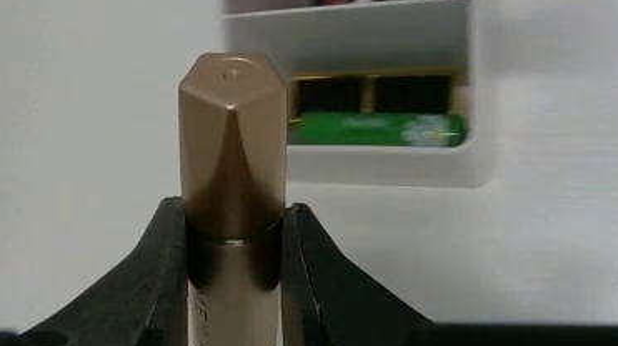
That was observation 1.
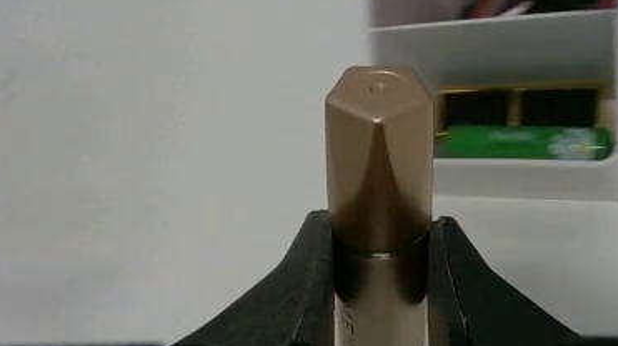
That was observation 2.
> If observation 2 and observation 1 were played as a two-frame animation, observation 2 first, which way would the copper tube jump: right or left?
left
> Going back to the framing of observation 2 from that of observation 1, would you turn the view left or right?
left
